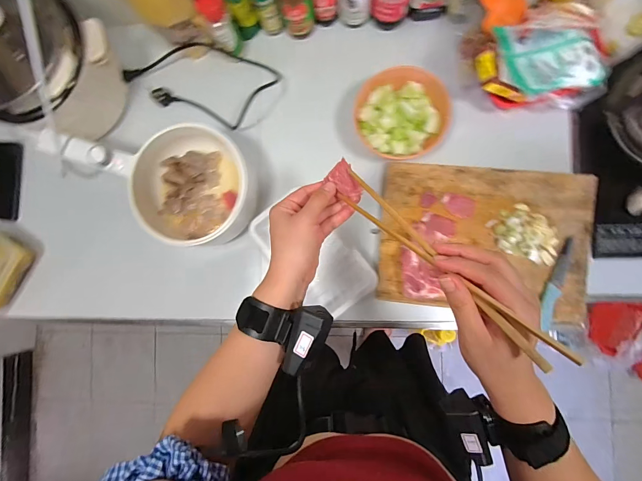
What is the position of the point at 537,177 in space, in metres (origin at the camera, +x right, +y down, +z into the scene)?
(0.345, -0.100, 0.535)

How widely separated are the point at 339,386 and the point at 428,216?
0.308m

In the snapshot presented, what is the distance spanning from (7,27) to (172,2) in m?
0.258

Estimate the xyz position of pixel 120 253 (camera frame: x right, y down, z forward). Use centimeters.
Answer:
(-42.5, 2.8, 67.9)

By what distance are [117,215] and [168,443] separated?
21.27 inches

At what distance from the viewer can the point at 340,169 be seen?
0.377 meters

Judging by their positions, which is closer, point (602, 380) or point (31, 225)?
point (31, 225)

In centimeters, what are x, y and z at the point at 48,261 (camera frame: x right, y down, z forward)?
(-55.5, 4.4, 64.8)

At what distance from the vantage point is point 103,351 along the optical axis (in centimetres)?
136.3

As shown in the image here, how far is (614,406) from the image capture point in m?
1.220

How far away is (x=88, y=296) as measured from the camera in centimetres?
66.8

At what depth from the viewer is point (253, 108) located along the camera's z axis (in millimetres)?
612

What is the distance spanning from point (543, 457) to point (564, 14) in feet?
1.787

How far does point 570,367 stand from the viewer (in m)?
1.177

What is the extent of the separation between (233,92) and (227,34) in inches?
3.96

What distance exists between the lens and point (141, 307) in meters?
0.688

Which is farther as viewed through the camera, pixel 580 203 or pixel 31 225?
pixel 31 225

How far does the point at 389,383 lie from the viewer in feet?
1.430

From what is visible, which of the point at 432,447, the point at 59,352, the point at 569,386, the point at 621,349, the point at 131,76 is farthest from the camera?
the point at 59,352

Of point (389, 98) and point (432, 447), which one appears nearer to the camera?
point (432, 447)

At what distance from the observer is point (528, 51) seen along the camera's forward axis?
0.496 meters

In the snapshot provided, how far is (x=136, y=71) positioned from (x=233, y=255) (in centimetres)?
42.2

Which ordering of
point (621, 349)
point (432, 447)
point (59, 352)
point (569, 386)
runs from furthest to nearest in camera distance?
point (59, 352)
point (569, 386)
point (621, 349)
point (432, 447)
